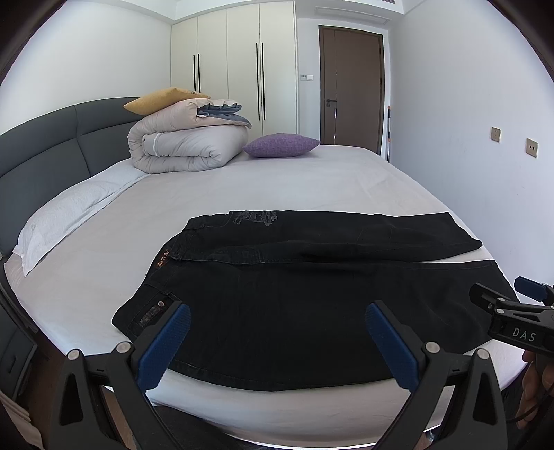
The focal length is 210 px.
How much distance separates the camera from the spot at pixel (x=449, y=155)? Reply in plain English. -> Roughly 124.4 cm.
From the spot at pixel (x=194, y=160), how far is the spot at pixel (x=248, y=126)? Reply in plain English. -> It comes to 55.3 cm.
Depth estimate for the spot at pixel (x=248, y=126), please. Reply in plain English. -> The camera is 132.5 cm from the spot at pixel (x=248, y=126).
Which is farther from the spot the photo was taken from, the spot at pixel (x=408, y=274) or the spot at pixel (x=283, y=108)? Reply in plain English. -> The more distant is the spot at pixel (x=283, y=108).
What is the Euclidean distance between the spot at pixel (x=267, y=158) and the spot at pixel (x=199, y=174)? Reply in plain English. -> Looks like 39.8 cm.
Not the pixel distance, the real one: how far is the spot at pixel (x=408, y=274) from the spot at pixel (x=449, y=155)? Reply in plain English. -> Close to 171.0 cm.
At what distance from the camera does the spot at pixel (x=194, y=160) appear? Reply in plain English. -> Depth: 99.4 cm.
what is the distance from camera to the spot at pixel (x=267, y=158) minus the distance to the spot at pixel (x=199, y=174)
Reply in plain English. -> Roughly 18.2 cm farther from the camera.
